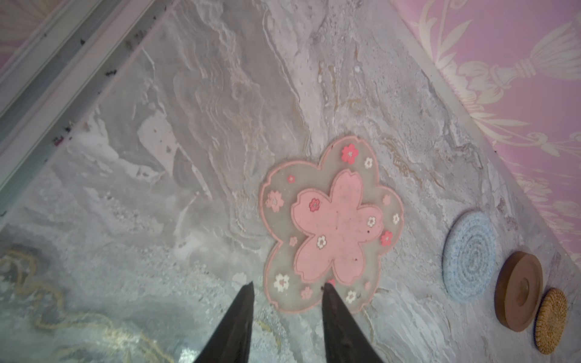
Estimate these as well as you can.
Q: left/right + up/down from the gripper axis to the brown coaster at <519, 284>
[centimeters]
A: 35 cm right, then 18 cm down
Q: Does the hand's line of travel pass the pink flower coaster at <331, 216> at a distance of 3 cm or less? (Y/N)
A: N
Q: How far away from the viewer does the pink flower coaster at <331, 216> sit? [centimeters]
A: 19 cm
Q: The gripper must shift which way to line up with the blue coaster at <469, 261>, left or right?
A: right
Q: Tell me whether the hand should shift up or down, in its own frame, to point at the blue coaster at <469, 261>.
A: down
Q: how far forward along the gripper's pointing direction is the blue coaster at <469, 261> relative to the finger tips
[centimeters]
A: 12 cm
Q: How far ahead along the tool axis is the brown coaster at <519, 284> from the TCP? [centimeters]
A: 14 cm
